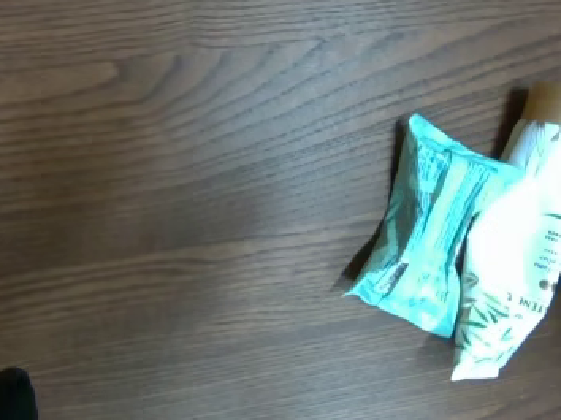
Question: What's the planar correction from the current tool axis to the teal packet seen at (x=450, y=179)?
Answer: right by 9.7 cm, down by 5.0 cm

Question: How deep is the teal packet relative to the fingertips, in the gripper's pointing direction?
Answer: approximately 23.1 cm

